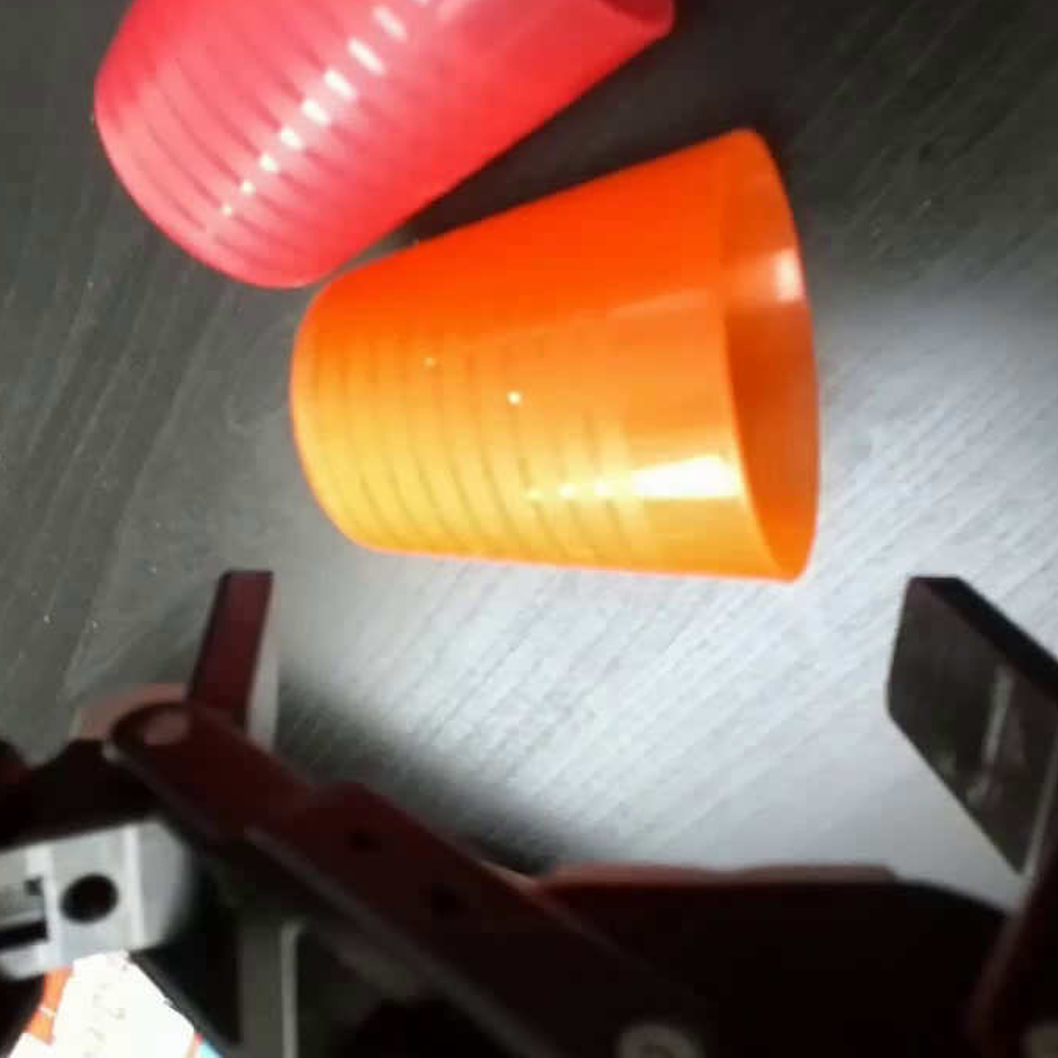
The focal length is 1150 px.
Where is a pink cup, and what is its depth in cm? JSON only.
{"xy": [347, 96], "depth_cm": 18.0}
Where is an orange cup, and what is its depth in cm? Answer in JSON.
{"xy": [536, 396], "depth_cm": 17.7}
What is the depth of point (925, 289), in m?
0.22
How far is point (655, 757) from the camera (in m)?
0.28
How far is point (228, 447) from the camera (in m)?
0.29
